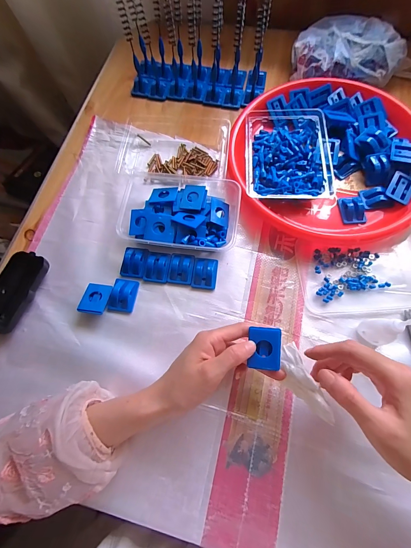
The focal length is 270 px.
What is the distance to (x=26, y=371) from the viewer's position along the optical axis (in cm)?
35.9

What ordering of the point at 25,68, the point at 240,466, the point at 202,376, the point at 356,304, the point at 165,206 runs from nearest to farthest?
the point at 202,376 < the point at 240,466 < the point at 356,304 < the point at 165,206 < the point at 25,68

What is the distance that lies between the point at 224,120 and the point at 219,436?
0.494 metres

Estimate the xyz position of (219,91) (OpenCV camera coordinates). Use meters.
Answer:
(0.026, -0.329, 0.490)

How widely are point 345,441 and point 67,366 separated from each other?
349mm

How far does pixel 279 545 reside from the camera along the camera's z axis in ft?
0.916

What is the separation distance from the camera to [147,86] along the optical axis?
19.94 inches

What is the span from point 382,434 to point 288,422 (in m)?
0.120

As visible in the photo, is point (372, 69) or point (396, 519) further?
point (372, 69)

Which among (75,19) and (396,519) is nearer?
(396,519)

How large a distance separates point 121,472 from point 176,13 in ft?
2.164

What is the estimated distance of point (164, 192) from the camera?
1.353 ft

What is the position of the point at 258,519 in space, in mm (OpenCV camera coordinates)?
(56, 258, 286)

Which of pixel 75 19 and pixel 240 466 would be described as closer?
pixel 240 466

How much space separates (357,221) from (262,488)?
36.3 centimetres

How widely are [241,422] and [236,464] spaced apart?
0.042 meters

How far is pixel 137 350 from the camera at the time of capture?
0.347m

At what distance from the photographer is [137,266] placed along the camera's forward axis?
1.257 ft

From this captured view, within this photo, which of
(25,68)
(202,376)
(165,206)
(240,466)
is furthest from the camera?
(25,68)

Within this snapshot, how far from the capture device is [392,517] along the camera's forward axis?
286 mm

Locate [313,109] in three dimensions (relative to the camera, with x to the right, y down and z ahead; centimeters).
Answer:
(17.6, -26.9, 44.4)

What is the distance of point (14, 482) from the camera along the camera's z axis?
0.253 metres

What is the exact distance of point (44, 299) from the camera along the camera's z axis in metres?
0.380
